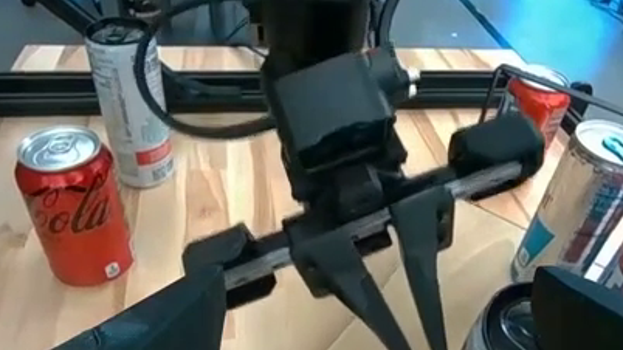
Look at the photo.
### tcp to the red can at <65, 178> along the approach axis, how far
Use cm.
The along-axis distance from the fingertips to the red can at <65, 178> works out to 22.9 centimetres.

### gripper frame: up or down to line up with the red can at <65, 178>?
To aim directly at the red can at <65, 178>, the end effector must shift, in its own frame, down.

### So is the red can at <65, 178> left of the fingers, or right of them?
To bring the tool in line with the red can at <65, 178>, nudge it left.

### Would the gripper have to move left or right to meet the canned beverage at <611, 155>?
Measured against the claw, the canned beverage at <611, 155> lies right.

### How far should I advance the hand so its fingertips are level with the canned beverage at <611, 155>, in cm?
Along the tool axis, the canned beverage at <611, 155> sits beyond the tool tip by 20.9 centimetres.

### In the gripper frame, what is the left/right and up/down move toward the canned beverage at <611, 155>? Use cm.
Aligning the claw with the canned beverage at <611, 155> in the end effector's frame takes 15.6 centimetres right and 2.4 centimetres down.

